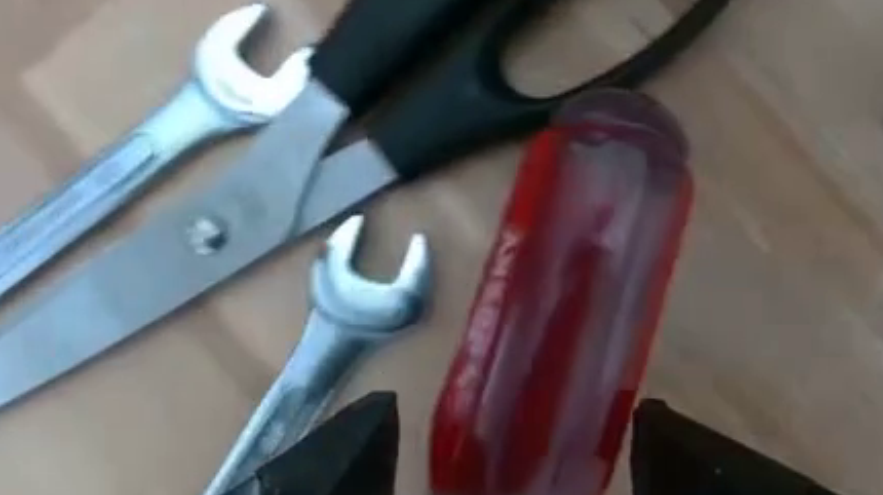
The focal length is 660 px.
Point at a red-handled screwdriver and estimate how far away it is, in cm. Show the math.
Location: (553, 321)
Edge pixels: (450, 364), (626, 420)
Size in pixels = √((626 - 450)² + (420 - 364)²) = 185 px
Real size ≈ 2.8 cm
Distance = focal length · real size / size in pixels = 660 · 2.8 / 185 = 10.0 cm
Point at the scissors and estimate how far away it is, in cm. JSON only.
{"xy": [407, 97], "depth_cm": 12.2}
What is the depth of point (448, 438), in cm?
10.2
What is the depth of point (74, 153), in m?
0.130
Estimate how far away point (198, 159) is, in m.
0.129
